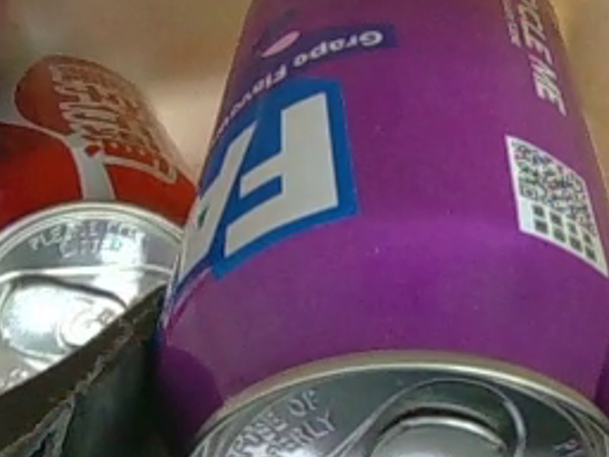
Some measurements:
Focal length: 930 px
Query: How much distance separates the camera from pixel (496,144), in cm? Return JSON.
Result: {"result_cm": 11.2}
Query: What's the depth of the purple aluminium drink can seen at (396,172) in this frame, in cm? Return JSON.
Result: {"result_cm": 10.7}
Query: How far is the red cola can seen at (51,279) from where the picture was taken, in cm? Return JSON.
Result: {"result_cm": 18.6}
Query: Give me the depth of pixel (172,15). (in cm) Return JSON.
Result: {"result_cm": 27.4}
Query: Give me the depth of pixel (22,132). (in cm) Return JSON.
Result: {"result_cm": 20.8}
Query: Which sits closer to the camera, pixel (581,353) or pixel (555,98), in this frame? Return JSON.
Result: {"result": "pixel (581,353)"}
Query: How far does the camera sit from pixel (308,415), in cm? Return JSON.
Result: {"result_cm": 10.0}
